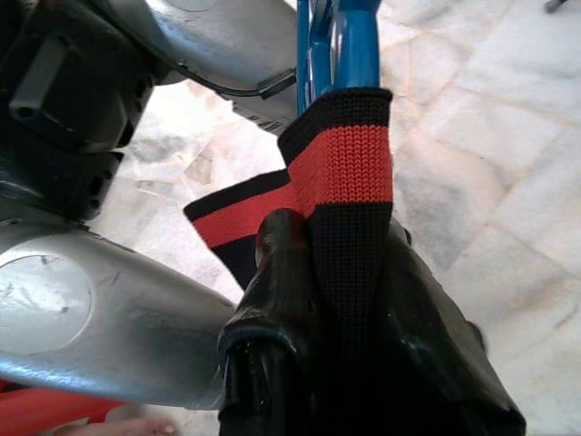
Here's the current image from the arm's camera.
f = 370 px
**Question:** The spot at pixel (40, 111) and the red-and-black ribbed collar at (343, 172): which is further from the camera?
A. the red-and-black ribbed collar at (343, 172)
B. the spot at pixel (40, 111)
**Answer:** B.

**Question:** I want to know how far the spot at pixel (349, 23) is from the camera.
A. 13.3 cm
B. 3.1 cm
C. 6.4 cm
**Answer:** C.

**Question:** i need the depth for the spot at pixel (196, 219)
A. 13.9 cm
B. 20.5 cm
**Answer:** A.

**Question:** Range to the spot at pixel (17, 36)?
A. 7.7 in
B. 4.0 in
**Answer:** A.

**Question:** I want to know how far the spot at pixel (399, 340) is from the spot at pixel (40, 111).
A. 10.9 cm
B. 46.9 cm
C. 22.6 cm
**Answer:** C.

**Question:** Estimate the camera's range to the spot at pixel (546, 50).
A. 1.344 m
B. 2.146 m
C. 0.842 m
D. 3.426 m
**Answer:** C.

